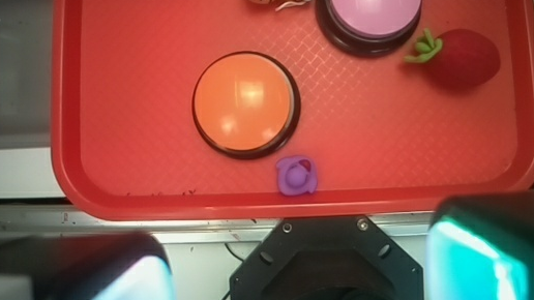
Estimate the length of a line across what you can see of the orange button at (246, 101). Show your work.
True span: about 8.2 cm
Edges: (246, 52), (246, 158)
Apparent span = 158 - 52 = 106 px
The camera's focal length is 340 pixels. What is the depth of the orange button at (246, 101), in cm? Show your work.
Distance = focal length * true span / apparent span = 340 * 8.2 / 106 = 26.3 cm
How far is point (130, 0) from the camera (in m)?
0.29
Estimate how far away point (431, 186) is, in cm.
28.9
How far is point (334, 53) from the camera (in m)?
0.29
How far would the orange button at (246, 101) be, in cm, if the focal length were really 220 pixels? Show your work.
Distance = focal length * true span / apparent span = 220 * 8.2 / 106 = 17.0 cm
